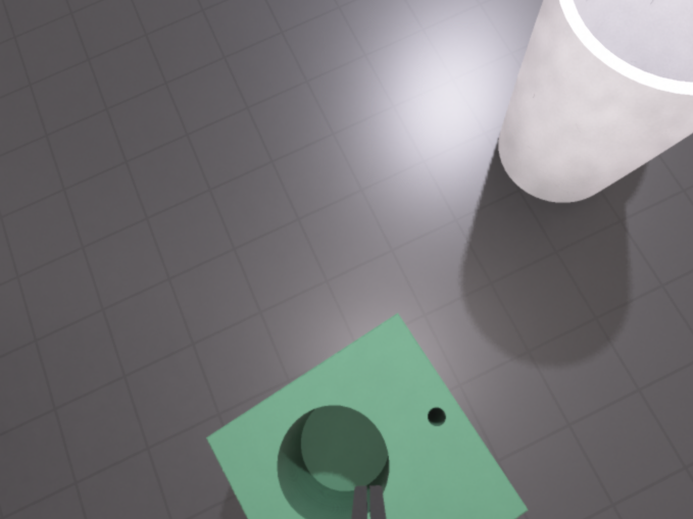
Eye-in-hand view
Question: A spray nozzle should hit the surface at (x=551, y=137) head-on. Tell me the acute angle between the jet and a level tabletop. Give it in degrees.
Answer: 4 degrees.

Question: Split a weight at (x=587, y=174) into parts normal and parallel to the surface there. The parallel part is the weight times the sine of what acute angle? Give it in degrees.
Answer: 86 degrees.

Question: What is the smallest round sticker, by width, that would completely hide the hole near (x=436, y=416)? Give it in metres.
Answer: 0.006 m.

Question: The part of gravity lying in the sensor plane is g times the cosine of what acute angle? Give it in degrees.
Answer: 75 degrees.

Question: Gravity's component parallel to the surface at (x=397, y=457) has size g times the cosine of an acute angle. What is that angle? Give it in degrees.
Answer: 90 degrees.

